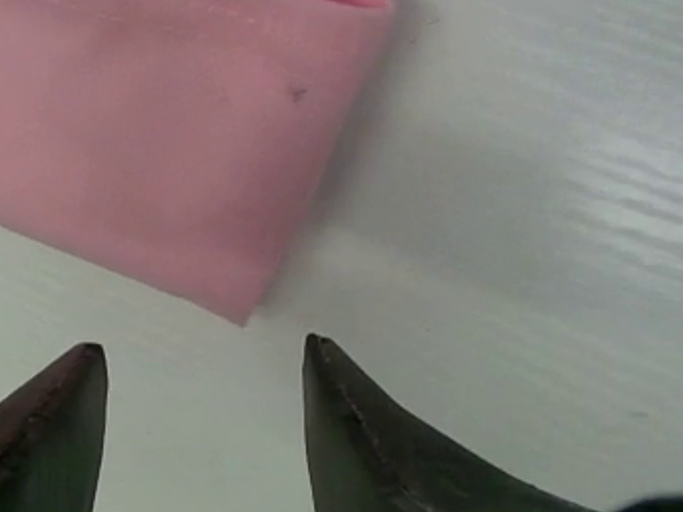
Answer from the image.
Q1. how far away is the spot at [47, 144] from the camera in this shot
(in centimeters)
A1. Looks like 18.6 cm.

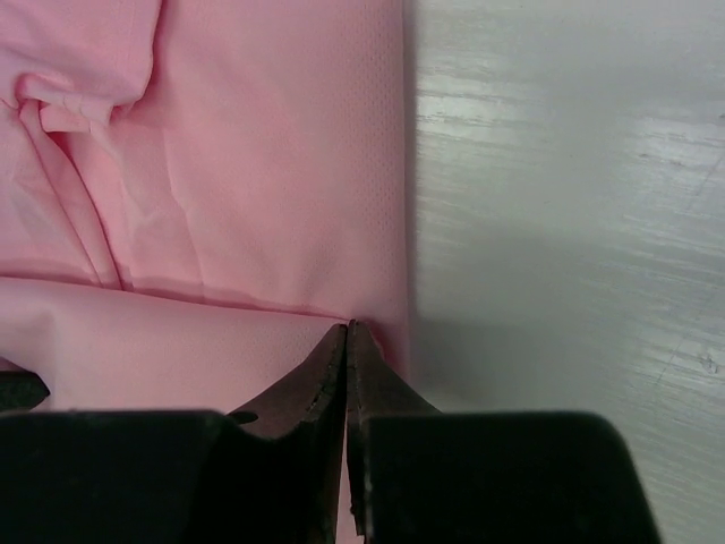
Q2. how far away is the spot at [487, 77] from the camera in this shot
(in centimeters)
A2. Looks like 11.2 cm.

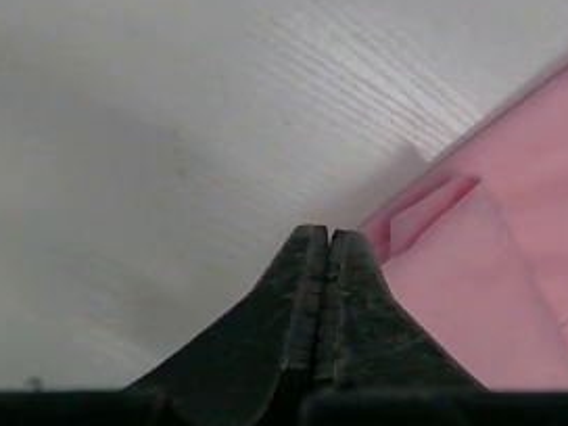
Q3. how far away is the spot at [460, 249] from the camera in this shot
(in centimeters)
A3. Looks like 30.2 cm.

